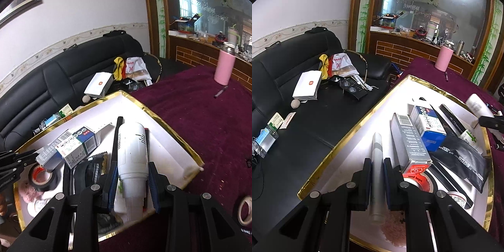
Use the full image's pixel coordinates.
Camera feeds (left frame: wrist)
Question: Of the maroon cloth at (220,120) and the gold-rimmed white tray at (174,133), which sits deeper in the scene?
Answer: The maroon cloth.

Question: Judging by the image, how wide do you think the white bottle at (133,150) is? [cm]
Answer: 2.7 centimetres.

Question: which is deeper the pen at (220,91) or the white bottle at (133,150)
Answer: The pen.

